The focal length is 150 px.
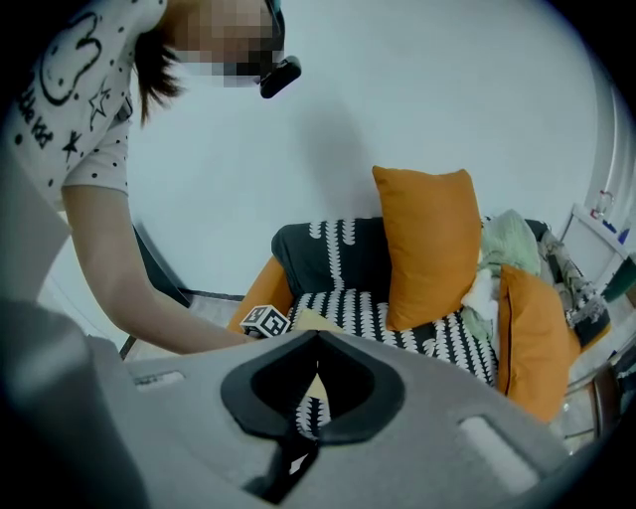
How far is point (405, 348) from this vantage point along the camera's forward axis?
1.274 ft

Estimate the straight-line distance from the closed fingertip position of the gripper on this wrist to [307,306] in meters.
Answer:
0.537

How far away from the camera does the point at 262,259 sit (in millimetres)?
787

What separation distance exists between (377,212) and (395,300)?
32.3 cm

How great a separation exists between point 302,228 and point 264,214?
0.603 ft

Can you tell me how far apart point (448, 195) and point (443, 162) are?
176 mm

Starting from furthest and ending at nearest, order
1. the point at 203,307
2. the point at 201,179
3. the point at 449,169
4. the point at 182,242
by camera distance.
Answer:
the point at 203,307 → the point at 182,242 → the point at 201,179 → the point at 449,169

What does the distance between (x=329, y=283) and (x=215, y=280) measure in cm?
92.9

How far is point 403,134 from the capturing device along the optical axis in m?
0.363

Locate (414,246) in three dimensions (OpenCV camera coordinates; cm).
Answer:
(25.0, -2.7, 35.7)

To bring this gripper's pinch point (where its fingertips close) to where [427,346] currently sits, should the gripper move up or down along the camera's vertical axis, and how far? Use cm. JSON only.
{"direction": "down", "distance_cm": 22.7}

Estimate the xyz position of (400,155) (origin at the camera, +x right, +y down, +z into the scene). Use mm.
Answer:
(267, -329, 405)

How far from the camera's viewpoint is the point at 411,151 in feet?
1.273

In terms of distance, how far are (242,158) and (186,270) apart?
1.135m

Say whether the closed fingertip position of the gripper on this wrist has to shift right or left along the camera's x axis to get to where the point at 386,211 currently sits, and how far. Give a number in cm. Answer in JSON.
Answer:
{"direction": "right", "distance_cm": 19.2}

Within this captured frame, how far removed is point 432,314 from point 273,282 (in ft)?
1.877

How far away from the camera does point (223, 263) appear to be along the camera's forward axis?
878 millimetres

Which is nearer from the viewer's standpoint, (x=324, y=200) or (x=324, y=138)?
(x=324, y=138)

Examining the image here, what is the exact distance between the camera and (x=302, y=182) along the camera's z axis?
51.9 cm

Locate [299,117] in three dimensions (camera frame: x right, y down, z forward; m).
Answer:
(-0.063, -0.448, 0.385)

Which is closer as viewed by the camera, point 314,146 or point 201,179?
point 314,146

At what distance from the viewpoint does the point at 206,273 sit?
99.8 centimetres

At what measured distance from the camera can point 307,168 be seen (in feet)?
1.595

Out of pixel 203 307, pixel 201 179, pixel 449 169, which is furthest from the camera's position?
pixel 203 307

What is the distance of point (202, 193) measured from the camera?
60.1cm

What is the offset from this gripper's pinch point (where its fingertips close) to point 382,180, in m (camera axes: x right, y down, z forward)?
(0.177, -0.259, 0.261)
